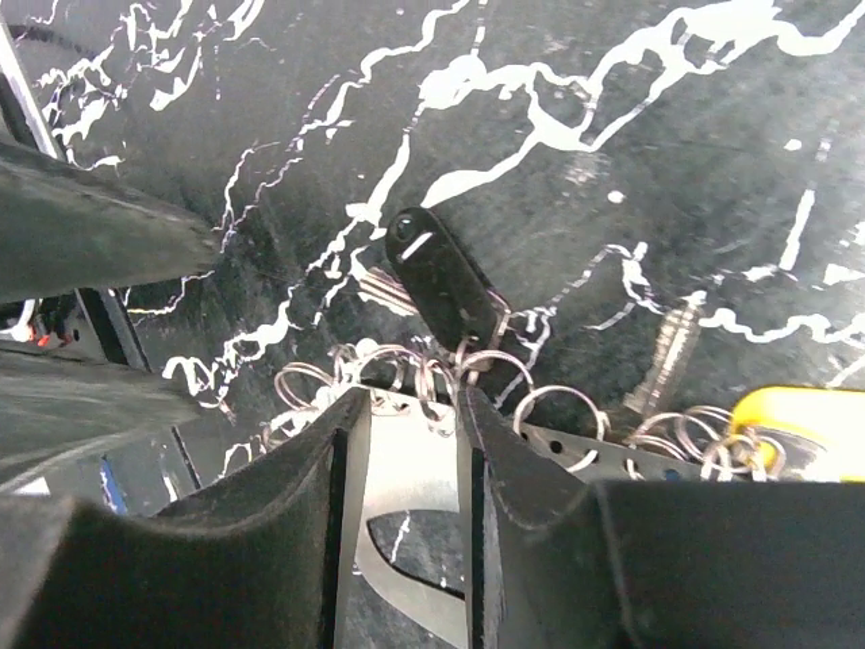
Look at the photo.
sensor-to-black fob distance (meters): 0.174
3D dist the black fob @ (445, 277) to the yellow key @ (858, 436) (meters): 0.108
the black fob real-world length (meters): 0.049
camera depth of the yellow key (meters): 0.125
